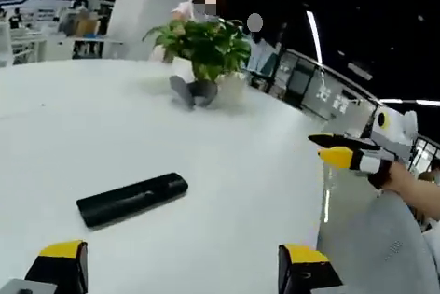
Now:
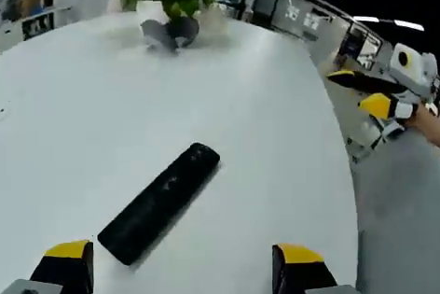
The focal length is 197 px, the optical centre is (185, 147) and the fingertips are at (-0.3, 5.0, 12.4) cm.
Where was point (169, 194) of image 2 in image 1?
[139, 200]
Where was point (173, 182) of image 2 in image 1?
[148, 194]
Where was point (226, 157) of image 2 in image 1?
[196, 191]
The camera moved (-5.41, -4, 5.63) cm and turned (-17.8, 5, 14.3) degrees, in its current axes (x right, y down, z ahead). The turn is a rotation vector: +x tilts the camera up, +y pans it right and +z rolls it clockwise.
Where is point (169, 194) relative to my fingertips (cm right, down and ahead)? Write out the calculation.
Match in image 1: (139, 200)
Lens distortion: small
Corrected for the turn = (139, 200) rotated by (17.8, -5, -14.3) degrees = (130, 150)
Parallax in y = 150 - 194 = -44 px
Pixels from centre = 150 - 147 = 3 px
Depth = (focal length × move down - pixels from centre × move ahead) / parallax = (197 × (-4) - 3 × 5.63) / (-44) = (-788 - 16.89) / (-44) = -804.89 / (-44) = 18.3 cm
Right of the camera = (x - centre x) × depth / focal length = (169 - 185) × 18.3 / 197 = -1.5 cm
Down from the camera = (y - centre y) × depth / focal length = (194 - 147) × 18.3 / 197 = 4.4 cm
Offset = (right, down, depth) - fingertips = (-1.5, 4.4, 18.3) - (-0.3, 5.0, 12.4) = (-1.2, -0.6, 5.9) cm
Between the fingers? no
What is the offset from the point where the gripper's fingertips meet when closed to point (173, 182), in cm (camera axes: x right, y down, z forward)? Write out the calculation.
Match in image 1: (148, 194)
Lens distortion: small
Corrected for the turn = (148, 194) rotated by (17.8, -5, -14.3) degrees = (137, 142)
Parallax in y = 142 - 182 = -40 px
Pixels from centre = 142 - 147 = -5 px
Depth = (focal length × move down - pixels from centre × move ahead) / parallax = (197 × (-4) - (-5) × 5.63) / (-40) = (-788 - (-28.15)) / (-40) = -759.85 / (-40) = 19.0 cm
Right of the camera = (x - centre x) × depth / focal length = (173 - 185) × 19.0 / 197 = -1.2 cm
Down from the camera = (y - centre y) × depth / focal length = (182 - 147) × 19.0 / 197 = 3.4 cm
Offset = (right, down, depth) - fingertips = (-1.2, 3.4, 19.0) - (-0.3, 5.0, 12.4) = (-0.9, -1.6, 6.6) cm
Between the fingers? no
